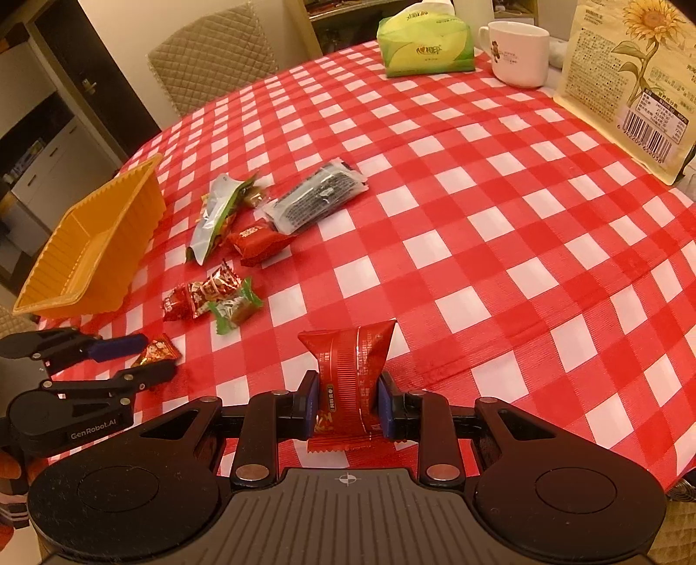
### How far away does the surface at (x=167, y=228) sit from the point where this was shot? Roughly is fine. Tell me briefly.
The depth is 337 mm.

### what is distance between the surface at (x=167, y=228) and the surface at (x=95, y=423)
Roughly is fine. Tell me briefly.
Looks like 262 mm.

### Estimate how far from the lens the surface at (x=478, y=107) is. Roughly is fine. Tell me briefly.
304 mm.

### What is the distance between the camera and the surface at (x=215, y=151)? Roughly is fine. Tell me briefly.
Maybe 408 mm.

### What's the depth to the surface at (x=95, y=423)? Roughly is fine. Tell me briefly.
Roughly 138 mm from the viewpoint.

